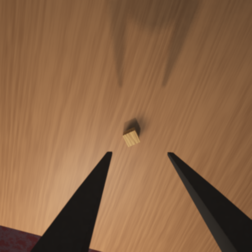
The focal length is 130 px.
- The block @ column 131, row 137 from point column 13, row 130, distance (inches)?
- Best guess: 8.9in.
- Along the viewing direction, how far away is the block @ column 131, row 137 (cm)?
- About 21.5cm.
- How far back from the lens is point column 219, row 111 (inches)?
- The camera is 8.8in from point column 219, row 111.
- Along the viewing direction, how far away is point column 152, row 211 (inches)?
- Approximately 10.9in.
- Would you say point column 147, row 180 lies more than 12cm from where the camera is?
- Yes
